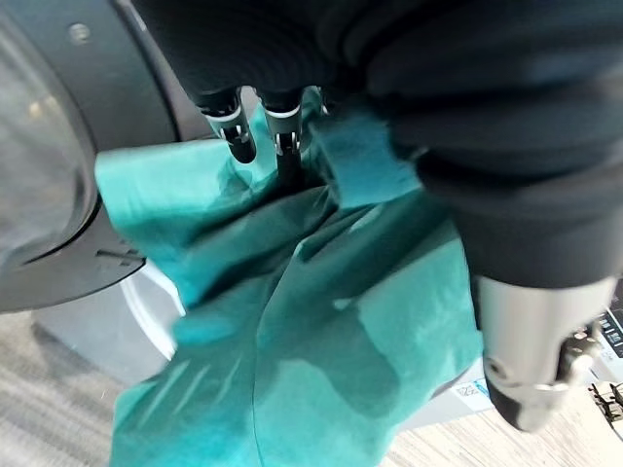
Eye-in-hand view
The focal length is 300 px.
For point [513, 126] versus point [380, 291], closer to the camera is point [513, 126].
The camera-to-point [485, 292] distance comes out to 0.07 m.
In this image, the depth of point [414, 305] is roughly 0.12 m.
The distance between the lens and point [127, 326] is 0.41 m.
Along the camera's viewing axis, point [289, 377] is 0.12 m out.
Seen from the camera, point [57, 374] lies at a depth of 0.49 m.
